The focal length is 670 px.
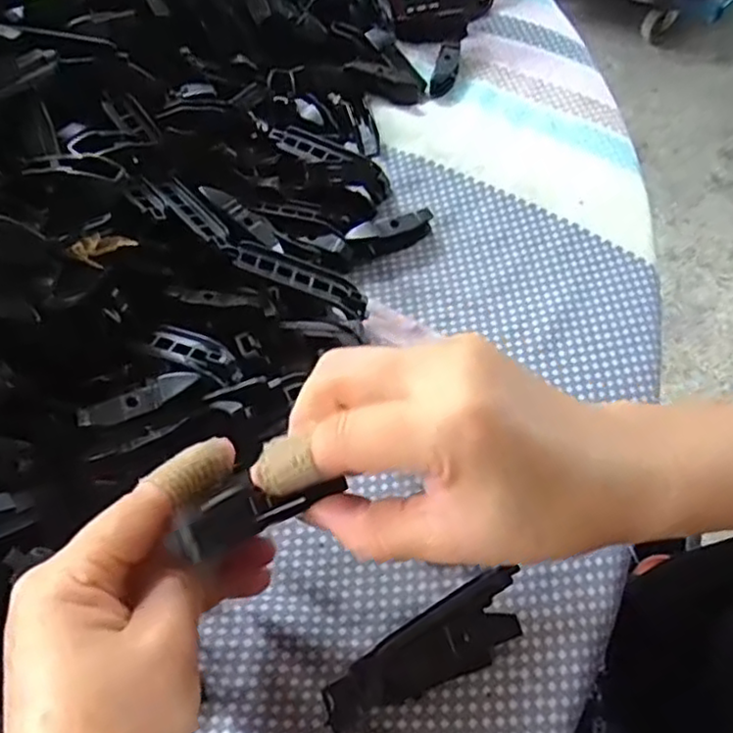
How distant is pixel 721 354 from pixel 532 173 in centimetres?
103.7

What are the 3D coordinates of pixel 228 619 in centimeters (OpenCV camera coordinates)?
(-5.6, 10.3, 27.2)

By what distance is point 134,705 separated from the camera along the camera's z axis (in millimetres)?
182

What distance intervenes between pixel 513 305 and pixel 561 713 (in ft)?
0.627

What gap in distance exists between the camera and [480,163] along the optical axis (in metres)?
0.402

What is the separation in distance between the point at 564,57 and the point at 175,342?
0.341 meters

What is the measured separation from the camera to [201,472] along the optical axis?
0.231m

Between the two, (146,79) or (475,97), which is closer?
(146,79)

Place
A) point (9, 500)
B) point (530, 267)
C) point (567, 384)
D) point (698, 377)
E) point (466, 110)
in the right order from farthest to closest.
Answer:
point (698, 377) → point (466, 110) → point (530, 267) → point (567, 384) → point (9, 500)

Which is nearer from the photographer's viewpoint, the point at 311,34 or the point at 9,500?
the point at 9,500

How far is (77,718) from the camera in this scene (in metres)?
0.175

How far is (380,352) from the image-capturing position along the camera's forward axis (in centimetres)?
21.4

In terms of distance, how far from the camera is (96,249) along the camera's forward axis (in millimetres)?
289

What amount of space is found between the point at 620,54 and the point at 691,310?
33.47 inches

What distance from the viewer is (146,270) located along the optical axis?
0.312 m

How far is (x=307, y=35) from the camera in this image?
0.439 metres

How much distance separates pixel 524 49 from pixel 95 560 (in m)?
0.434

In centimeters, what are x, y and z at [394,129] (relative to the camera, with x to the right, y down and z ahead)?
(1.8, -15.0, 42.4)

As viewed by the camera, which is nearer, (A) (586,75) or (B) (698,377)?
(A) (586,75)

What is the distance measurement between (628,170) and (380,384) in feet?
0.904

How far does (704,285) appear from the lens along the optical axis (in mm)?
1356

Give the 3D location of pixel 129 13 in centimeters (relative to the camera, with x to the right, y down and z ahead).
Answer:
(-13.5, -20.1, 38.2)

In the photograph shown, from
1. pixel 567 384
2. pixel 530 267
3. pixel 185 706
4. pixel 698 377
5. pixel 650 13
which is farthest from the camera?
pixel 650 13
